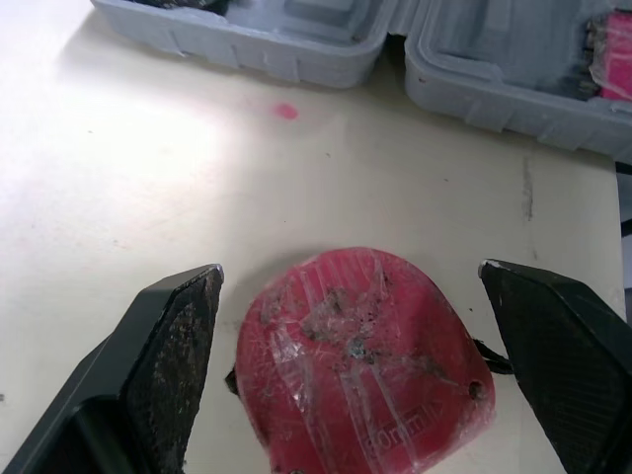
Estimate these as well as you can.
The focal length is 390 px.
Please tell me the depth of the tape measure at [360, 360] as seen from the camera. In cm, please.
Around 8.7 cm.
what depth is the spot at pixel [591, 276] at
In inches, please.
Maybe 4.4 in.
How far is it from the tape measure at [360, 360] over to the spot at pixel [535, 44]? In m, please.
About 0.132 m, straight-line.
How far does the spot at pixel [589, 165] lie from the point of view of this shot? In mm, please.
Maybe 131 mm.
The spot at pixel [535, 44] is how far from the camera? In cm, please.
The depth is 13.9 cm.
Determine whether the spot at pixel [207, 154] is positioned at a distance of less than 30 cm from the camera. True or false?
True
